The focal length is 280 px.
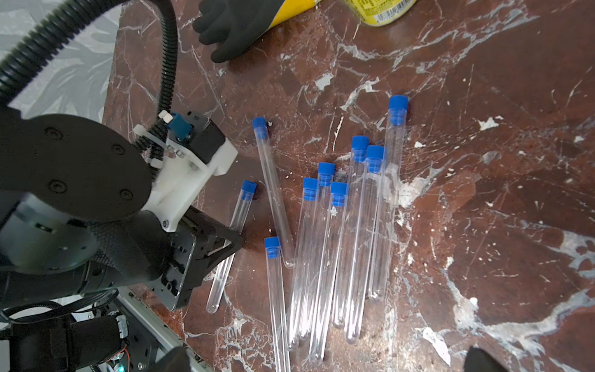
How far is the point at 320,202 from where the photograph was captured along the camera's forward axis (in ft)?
0.893

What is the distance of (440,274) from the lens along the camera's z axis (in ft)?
0.658

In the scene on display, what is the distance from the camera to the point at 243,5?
34.5cm

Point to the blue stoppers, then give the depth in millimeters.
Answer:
(398, 107), 224 millimeters

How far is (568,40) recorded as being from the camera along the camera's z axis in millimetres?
170

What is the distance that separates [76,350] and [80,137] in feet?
1.332

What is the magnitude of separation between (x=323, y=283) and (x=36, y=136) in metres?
0.214

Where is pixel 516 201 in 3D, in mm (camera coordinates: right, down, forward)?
(151, 10, 177)

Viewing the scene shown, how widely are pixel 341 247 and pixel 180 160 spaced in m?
0.155

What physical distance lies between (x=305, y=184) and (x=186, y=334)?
26.9 centimetres

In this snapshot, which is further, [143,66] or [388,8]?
[143,66]

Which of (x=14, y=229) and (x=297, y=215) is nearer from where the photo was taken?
(x=14, y=229)

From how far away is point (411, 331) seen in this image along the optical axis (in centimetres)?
20.8

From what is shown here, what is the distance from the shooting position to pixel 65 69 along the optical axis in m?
0.625

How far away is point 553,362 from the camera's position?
6.08 inches

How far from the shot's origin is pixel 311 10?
308 mm

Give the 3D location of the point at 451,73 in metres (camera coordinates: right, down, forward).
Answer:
(0.122, -0.083, 0.213)

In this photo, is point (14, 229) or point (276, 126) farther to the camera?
point (276, 126)
